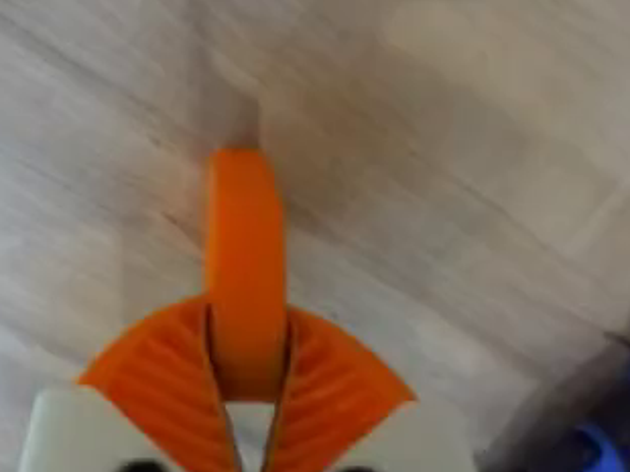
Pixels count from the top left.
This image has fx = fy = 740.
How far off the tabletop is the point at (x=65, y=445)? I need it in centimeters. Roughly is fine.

Roughly 15 cm

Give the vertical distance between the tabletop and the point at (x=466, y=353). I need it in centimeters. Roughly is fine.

Roughly 0 cm

